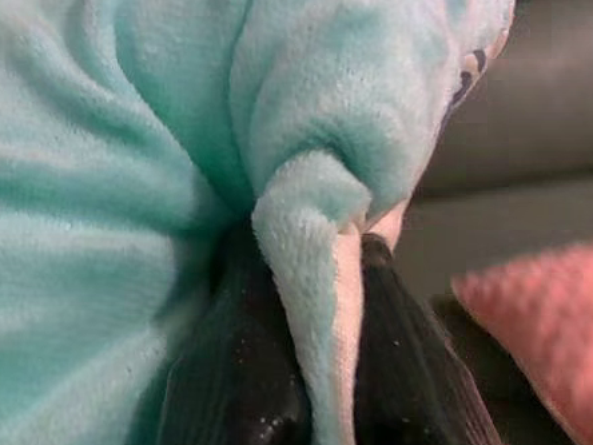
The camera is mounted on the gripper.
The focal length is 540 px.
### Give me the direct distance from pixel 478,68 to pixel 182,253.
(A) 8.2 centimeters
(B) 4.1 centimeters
(A)

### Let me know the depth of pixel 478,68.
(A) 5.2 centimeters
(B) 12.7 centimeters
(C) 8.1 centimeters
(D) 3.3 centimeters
(B)

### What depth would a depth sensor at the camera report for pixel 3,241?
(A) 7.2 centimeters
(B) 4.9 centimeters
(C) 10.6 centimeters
(A)

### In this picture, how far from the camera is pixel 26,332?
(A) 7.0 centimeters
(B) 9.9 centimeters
(A)

